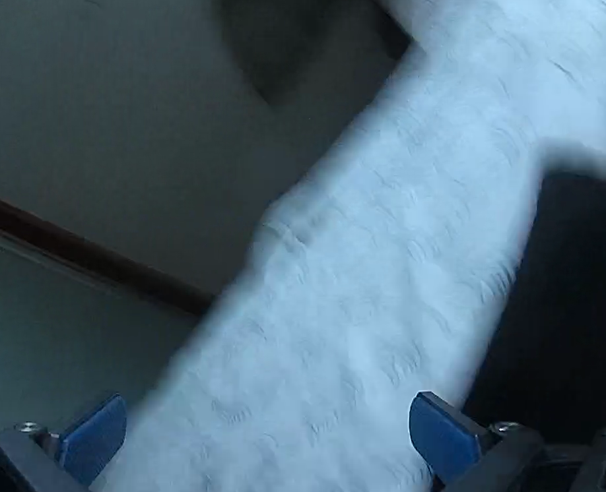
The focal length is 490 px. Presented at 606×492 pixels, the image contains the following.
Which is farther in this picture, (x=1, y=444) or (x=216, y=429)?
(x=216, y=429)

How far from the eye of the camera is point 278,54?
44.83 inches

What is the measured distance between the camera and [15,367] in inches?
45.14

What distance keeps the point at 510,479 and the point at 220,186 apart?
138.3 cm

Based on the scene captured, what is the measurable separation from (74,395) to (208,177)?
728 millimetres

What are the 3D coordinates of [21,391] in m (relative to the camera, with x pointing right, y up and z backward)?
(-0.745, -0.375, -1.110)

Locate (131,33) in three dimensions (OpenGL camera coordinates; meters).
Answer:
(-0.420, 0.542, -1.107)

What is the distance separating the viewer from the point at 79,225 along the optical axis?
148.4 centimetres

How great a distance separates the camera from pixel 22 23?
106.3cm

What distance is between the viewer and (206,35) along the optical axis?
111.7 cm

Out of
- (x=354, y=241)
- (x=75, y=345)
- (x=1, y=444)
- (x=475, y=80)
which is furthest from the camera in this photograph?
(x=75, y=345)

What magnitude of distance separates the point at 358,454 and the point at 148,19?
3.744ft

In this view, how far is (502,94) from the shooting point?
29.6cm

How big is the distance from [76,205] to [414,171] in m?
1.339

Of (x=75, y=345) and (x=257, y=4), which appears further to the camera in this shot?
(x=75, y=345)

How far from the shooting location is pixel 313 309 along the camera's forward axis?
16.09 inches

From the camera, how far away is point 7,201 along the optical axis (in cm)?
140.2

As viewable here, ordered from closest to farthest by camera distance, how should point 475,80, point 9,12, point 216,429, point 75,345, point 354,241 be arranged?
point 475,80, point 354,241, point 216,429, point 9,12, point 75,345

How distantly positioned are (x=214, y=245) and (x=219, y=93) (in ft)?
1.694

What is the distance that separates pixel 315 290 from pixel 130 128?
1053 millimetres

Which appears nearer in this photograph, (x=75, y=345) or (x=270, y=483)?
(x=270, y=483)

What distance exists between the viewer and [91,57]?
114.2cm

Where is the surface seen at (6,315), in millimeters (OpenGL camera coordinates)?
(-863, -189, -1240)
